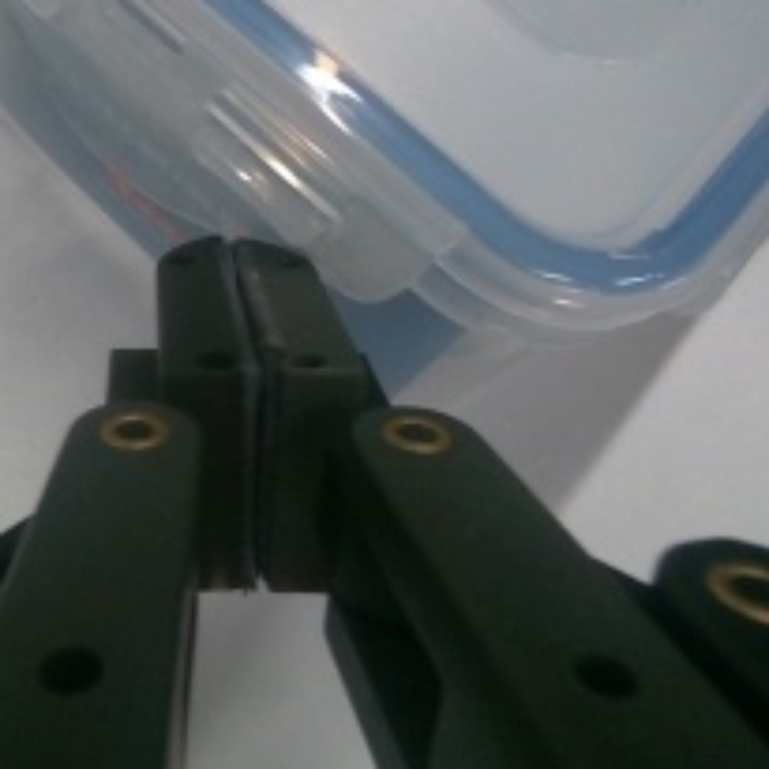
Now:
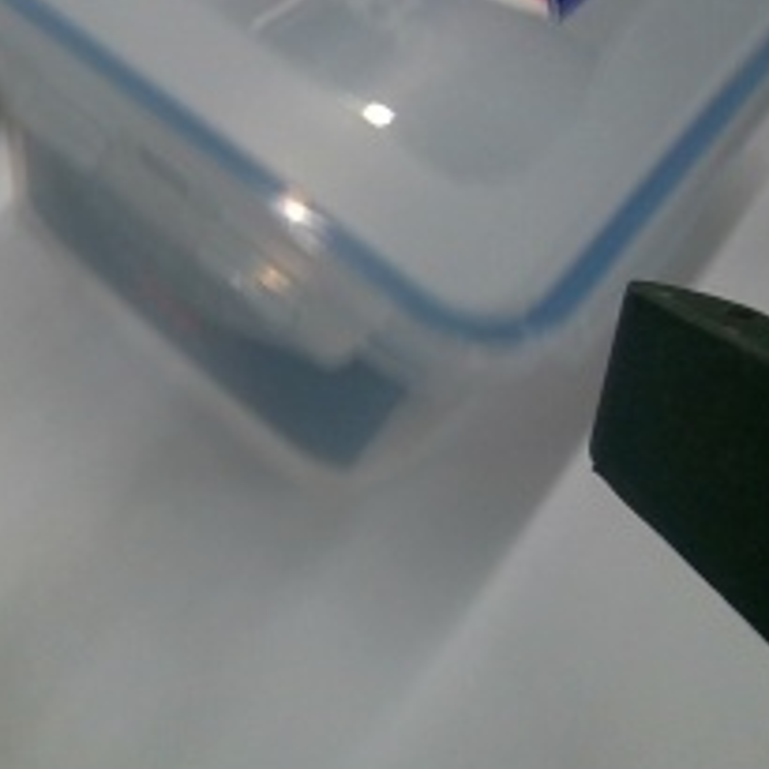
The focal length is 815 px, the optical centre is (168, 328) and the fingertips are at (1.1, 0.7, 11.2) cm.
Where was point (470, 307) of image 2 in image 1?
[565, 234]
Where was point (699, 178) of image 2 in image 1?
out of view
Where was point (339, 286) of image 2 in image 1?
[387, 194]
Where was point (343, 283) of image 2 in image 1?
[393, 189]
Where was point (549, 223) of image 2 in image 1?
[673, 125]
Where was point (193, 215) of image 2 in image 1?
[186, 86]
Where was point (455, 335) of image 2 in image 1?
[545, 270]
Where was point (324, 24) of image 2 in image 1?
out of view
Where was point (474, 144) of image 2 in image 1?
[570, 10]
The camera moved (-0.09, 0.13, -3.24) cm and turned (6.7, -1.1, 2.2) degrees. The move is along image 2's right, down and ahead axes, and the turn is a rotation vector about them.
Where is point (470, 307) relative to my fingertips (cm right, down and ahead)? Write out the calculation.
Same point in image 1: (565, 234)
Lens distortion: small
Without the rotation = (565, 234) rotated by (-6.7, 1.1, -2.2) degrees = (579, 314)
Disparity in x = 579 - 470 = 109 px
Pixels from centre = 579 - 168 = 411 px
Depth = (focal length * move right - pixels from centre * move ahead) / disparity = (815 * (-0.09) - 411 * (-3.24)) / 109 = (-73.35 - (-1331.64)) / 109 = 1258.29 / 109 = 11.5 cm
Right of the camera = (x - centre x) * depth / focal length = (470 - 168) * 11.5 / 815 = 4.3 cm
Down from the camera = (y - centre y) * depth / focal length = (307 - 328) * 11.5 / 815 = -0.3 cm
From the fingertips = (right, down, depth) - fingertips = (4.3, -0.3, 11.5) - (1.1, 0.7, 11.2) = (3.2, -1.0, 0.3) cm
Would closing now pinch that exact spot? maybe
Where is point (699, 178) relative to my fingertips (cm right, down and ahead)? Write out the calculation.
Same point in image 1: out of view, so can't triangulate
Depth by eye ≈ 14.0 cm
Right of the camera = (x - centre x) * depth / focal length = (699 - 168) * 14.0 / 815 = 9.1 cm
Down from the camera = (y - centre y) * depth / focal length = (178 - 328) * 14.0 / 815 = -2.6 cm
From the fingertips = (right, down, depth) - fingertips = (9.1, -2.6, 14.0) - (1.1, 0.7, 11.2) = (8.0, -3.3, 2.8) cm
Would closing now pinch that exact spot? no
